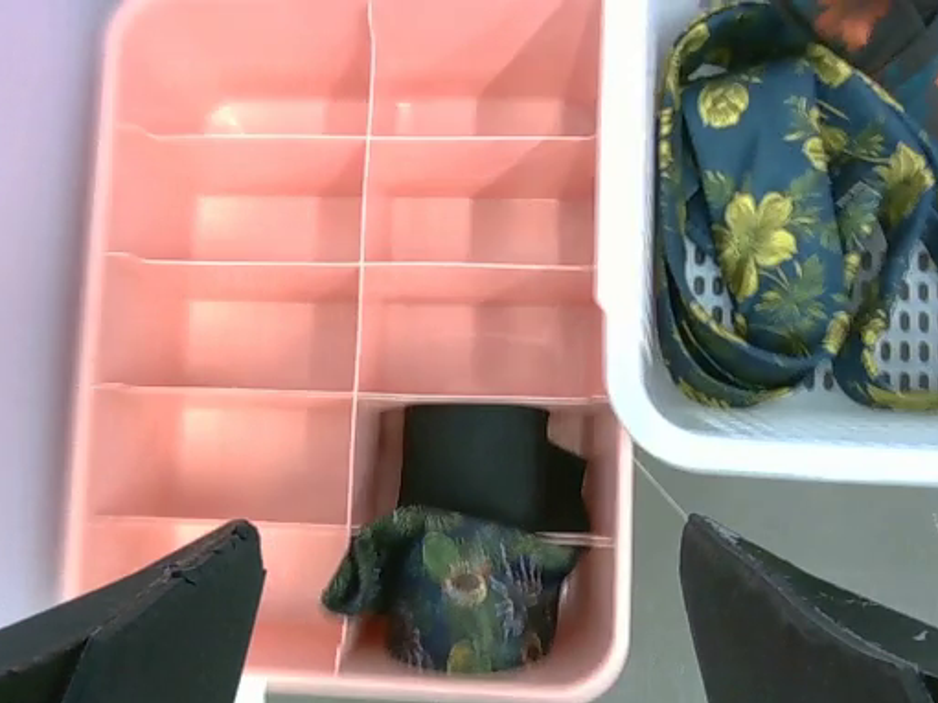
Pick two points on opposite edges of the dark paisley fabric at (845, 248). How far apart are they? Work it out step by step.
True size ≈ 15.4 cm
Endpoints: (844, 388), (848, 64)
Apparent size = sqrt((848 - 844)^2 + (388 - 64)^2) = 324 px
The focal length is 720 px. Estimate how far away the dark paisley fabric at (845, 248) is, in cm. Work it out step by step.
Depth = focal length * true size / apparent size = 720 * 15.4 / 324 = 34.2 cm
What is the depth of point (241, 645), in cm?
13.6
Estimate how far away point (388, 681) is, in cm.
29.7
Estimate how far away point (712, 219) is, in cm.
35.9
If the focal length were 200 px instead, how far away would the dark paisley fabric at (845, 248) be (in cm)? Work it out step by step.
Depth = focal length * true size / apparent size = 200 * 15.4 / 324 = 9.5 cm
